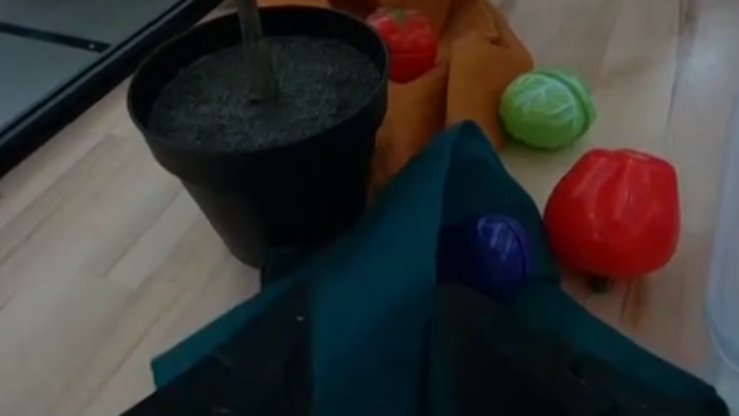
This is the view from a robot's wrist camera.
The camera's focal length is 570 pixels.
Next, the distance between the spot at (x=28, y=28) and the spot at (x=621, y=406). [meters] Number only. 3.107
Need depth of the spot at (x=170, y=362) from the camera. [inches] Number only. 9.6
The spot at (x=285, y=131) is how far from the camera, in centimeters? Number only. 24.6
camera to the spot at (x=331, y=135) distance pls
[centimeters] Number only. 22.3
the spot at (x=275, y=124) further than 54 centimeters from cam nope
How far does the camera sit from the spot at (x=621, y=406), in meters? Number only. 0.063
